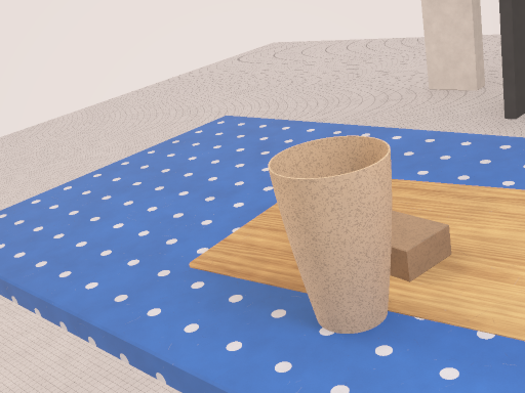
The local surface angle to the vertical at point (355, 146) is 3 degrees.
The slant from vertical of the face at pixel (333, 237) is 6 degrees.
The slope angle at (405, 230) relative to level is 0 degrees.
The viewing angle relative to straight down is 69 degrees.
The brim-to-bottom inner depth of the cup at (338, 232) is 0.128m.
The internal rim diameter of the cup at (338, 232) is 0.084m.
